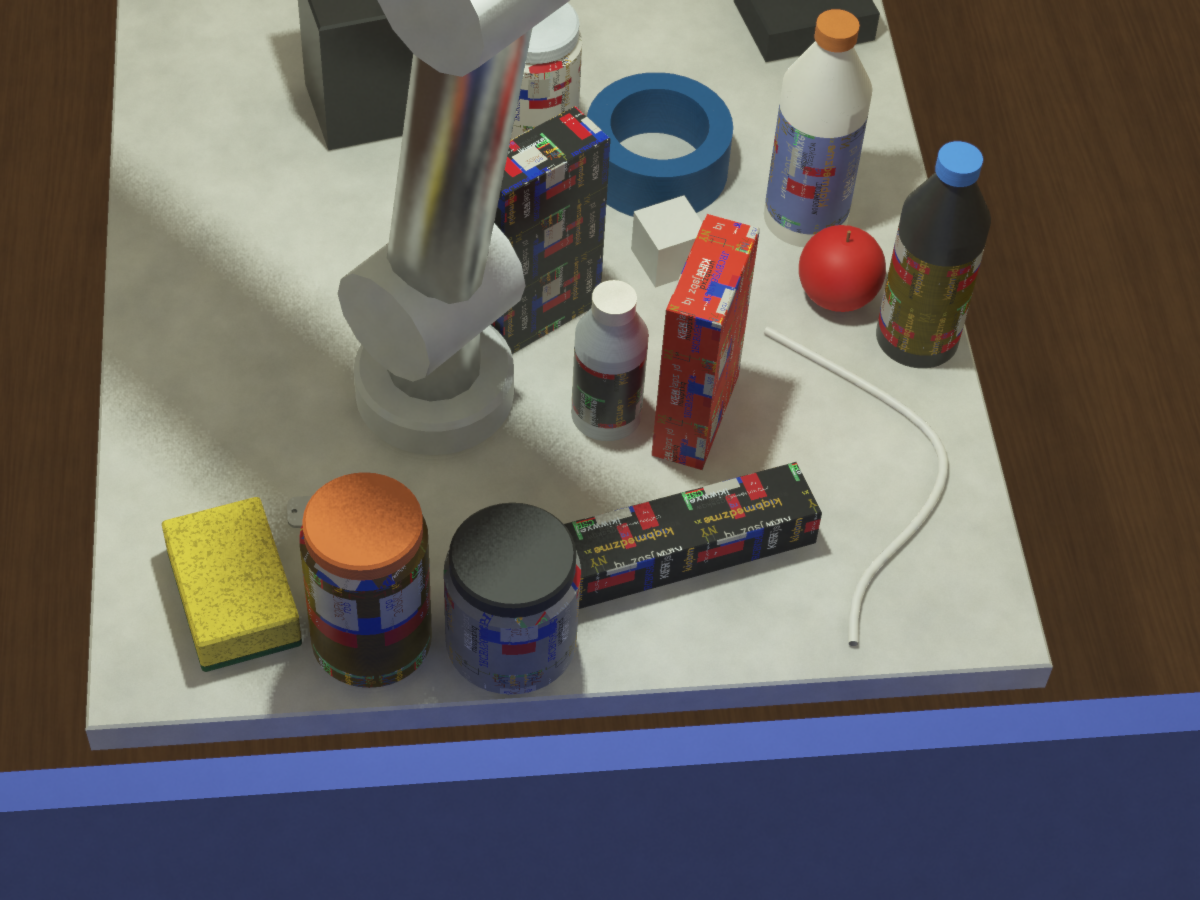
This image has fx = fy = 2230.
Input: Between the roll of tape seen at (668, 115) and the sponge seen at (232, 584), how far is it, in cm?
Output: 54 cm.
Input: Edge to edge, how wide is the jar seen at (366, 579), in cm?
Output: 8 cm.
Input: Looking at this photo, what's the depth of the sponge seen at (232, 584), in cm?
Output: 145 cm.
Input: Work out how far the bottle seen at (609, 364) is from the camera's viewpoint. [cm]
Output: 151 cm.
Input: Estimate the bottle seen at (609, 364)'s real width, not how big it looks in the image. [cm]
Output: 5 cm.
